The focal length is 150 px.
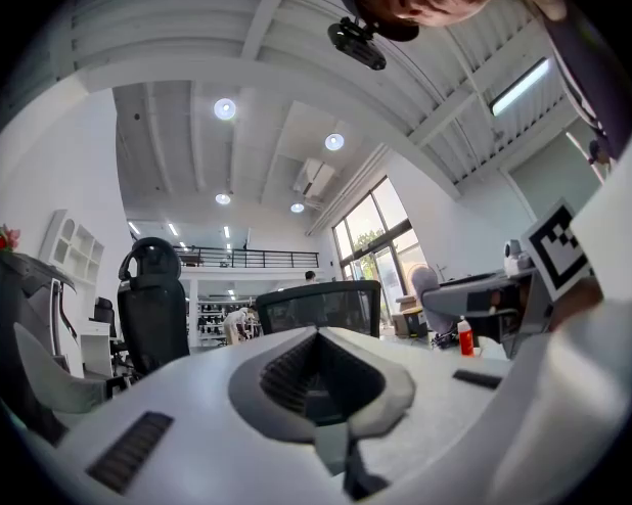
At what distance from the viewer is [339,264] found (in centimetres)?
619.3

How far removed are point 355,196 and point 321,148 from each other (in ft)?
6.611

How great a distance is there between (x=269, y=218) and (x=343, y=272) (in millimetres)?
3747

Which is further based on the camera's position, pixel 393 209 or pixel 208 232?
pixel 208 232

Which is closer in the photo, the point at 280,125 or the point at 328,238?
the point at 280,125

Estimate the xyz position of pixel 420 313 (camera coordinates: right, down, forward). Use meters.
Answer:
(1.971, 1.156, 2.462)

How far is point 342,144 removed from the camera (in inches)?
144.21

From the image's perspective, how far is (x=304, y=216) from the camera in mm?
7228

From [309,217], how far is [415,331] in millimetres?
6330

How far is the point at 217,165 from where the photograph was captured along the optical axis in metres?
4.250

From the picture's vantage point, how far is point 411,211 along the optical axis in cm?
333.6

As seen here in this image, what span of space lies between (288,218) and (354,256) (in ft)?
10.782

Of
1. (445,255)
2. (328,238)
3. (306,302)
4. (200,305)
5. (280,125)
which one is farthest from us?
(328,238)

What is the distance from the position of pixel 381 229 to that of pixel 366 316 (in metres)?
4.421

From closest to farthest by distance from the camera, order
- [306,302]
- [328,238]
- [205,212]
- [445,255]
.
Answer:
1. [306,302]
2. [445,255]
3. [205,212]
4. [328,238]

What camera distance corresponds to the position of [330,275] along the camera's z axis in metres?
6.381

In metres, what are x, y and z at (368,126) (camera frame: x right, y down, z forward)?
(0.486, -1.183, 1.157)

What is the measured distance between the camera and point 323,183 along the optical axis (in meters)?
5.149

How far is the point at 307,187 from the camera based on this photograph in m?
4.773

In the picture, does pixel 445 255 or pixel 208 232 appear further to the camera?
pixel 208 232

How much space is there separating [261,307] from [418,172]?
14.044 ft

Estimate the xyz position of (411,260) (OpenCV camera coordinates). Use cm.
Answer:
(247.1, 20.2, 360.2)

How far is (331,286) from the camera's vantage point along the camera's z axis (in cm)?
52.0
